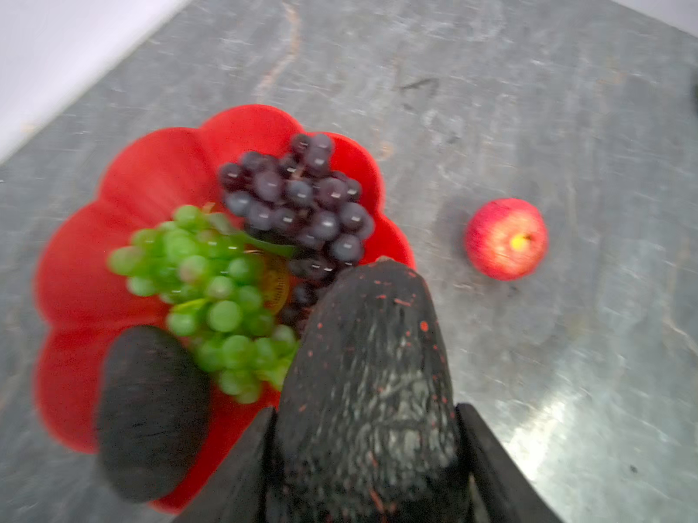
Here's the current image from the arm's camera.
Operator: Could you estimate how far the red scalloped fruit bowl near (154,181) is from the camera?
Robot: Somewhere near 9.5 inches.
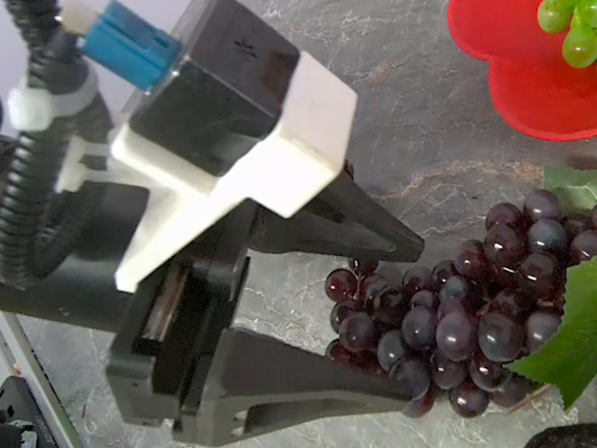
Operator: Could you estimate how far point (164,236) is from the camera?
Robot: Somewhere near 6.8 inches.
